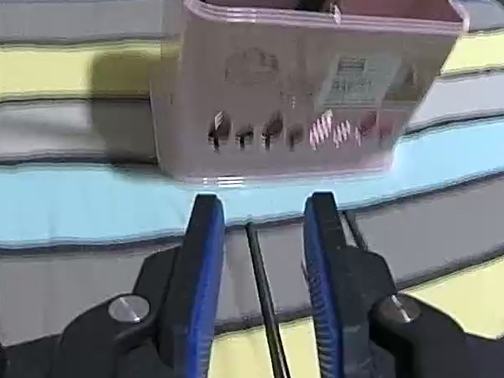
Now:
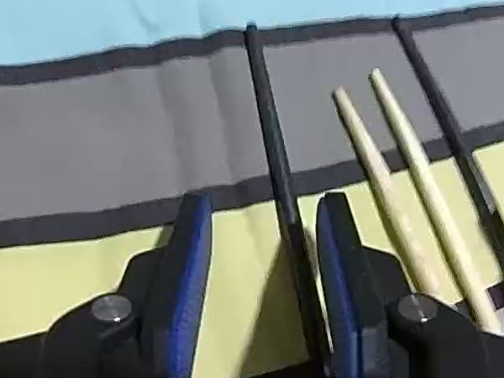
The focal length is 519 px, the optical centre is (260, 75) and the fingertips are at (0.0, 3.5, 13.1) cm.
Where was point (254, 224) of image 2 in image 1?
[254, 343]
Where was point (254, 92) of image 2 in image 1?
[252, 263]
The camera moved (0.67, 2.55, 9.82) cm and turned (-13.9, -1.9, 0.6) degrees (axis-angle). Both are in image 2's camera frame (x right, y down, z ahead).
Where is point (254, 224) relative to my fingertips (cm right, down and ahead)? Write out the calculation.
Same point in image 1: (254, 343)
Lens distortion: too large to triangulate
Estimated depth ≈ 13.5 cm
Right of the camera = (x - centre x) * depth / focal length = (254 - 260) * 13.5 / 519 = -0.2 cm
Down from the camera = (y - centre y) * depth / focal length = (224 - 75) * 13.5 / 519 = 3.9 cm
Offset = (right, down, depth) - fingertips = (-0.2, 3.9, 13.5) - (0.0, 3.5, 13.1) = (-0.2, 0.4, 0.4) cm
Between the fingers? yes
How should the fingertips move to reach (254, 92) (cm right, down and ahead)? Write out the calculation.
Same point in image 1: (252, 263)
Lens distortion: too large to triangulate
Estimated depth ≈ 15.8 cm
Right of the camera = (x - centre x) * depth / focal length = (254 - 260) * 15.8 / 519 = -0.2 cm
Down from the camera = (y - centre y) * depth / focal length = (92 - 75) * 15.8 / 519 = 0.5 cm
Offset = (right, down, depth) - fingertips = (-0.2, 0.5, 15.8) - (0.0, 3.5, 13.1) = (-0.2, -3.0, 2.7) cm
Between the fingers? no
